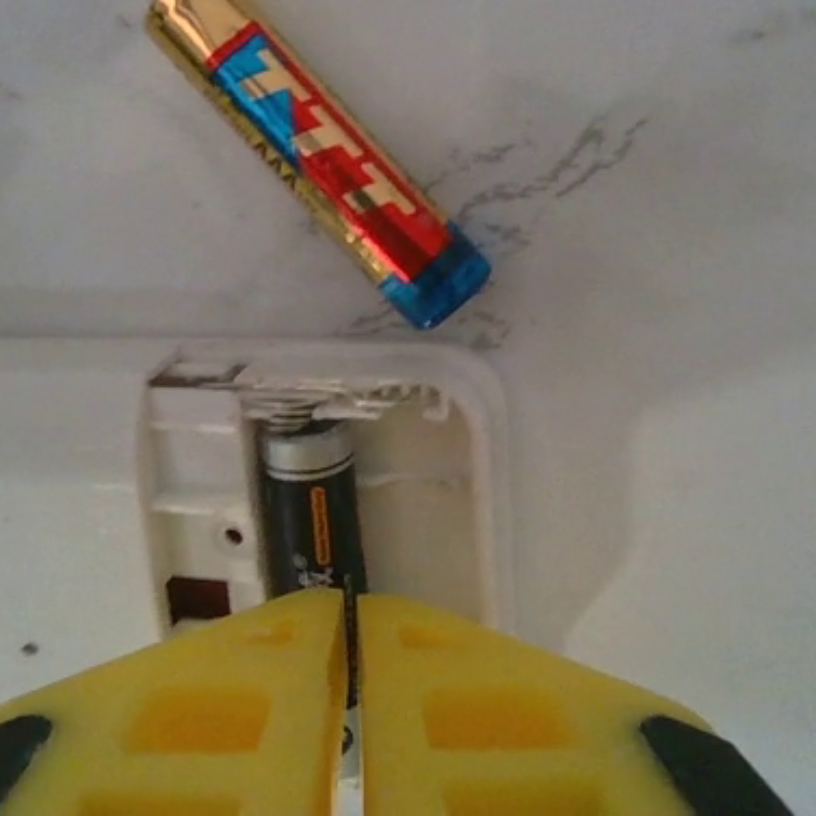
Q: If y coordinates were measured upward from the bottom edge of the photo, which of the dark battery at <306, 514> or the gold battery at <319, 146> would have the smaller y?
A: the dark battery
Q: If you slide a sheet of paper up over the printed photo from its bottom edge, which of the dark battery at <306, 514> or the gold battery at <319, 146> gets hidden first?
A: the dark battery
